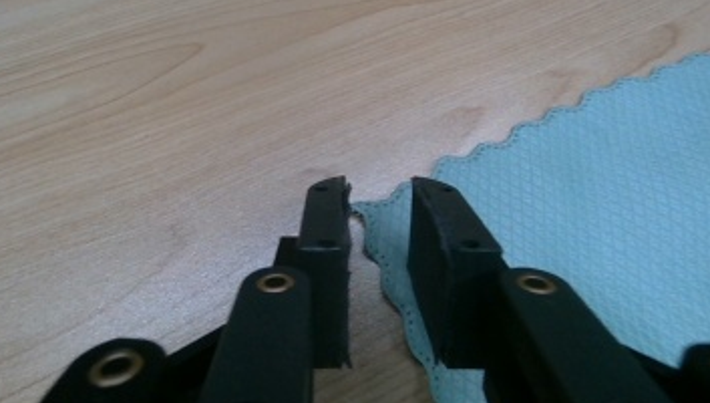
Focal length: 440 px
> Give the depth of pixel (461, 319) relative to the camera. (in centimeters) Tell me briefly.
The depth at pixel (461, 319) is 7.4 centimetres.
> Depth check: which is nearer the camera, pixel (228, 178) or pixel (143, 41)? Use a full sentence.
In the comparison between pixel (228, 178) and pixel (143, 41), the closer to the camera is pixel (228, 178).
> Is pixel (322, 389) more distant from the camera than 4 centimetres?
Yep
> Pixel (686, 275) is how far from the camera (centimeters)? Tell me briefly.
Pixel (686, 275) is at a depth of 11.4 centimetres.
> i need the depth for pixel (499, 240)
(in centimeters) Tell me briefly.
The depth at pixel (499, 240) is 11.3 centimetres.
